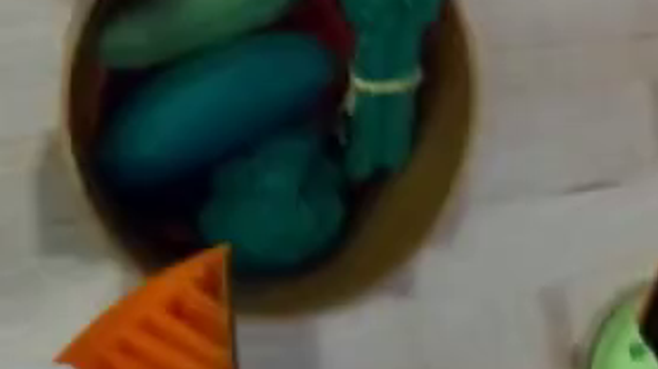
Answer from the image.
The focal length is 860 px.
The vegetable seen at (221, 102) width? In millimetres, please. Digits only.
36
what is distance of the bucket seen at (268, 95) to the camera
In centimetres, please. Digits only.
30
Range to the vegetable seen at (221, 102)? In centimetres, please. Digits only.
30
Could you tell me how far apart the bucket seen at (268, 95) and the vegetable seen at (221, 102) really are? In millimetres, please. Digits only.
17
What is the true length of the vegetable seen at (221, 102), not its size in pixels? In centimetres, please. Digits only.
9
